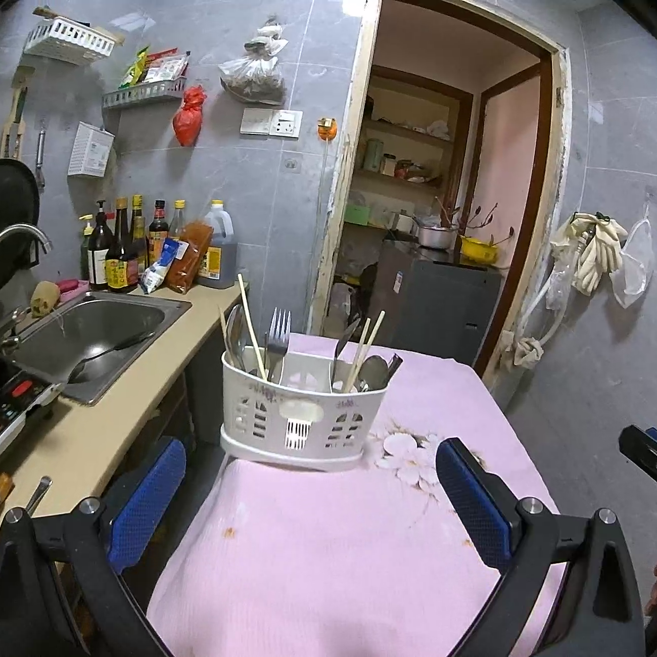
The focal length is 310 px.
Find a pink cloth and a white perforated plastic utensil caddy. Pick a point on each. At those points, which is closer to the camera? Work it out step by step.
Pink cloth: at (356, 562), depth ≈ 26.4 cm
White perforated plastic utensil caddy: at (294, 423), depth ≈ 33.3 cm
Depths: 26.4 < 33.3
Closer: pink cloth
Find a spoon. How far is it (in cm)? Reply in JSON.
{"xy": [143, 336], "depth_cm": 56.4}
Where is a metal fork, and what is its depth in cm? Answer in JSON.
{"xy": [280, 322], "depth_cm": 38.0}
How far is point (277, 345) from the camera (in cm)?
36.6
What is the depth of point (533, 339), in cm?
84.7
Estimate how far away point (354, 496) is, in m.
0.345
